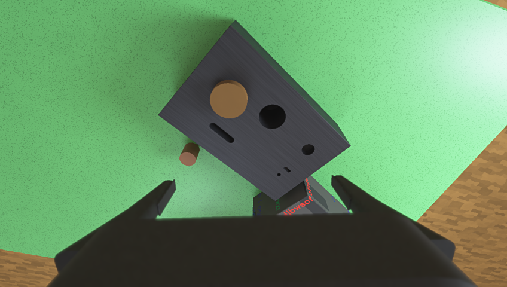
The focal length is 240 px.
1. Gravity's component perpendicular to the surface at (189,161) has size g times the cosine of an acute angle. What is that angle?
0 degrees
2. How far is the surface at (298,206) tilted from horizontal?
0 degrees
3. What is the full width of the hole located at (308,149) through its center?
0.017m
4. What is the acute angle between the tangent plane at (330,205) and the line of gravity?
0 degrees
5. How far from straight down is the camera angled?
31 degrees
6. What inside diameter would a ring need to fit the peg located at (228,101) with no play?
0.041m
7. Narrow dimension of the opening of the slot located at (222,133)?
0.009m
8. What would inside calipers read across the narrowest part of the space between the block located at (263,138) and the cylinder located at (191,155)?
0.043m
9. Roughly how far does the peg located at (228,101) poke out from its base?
0.012m
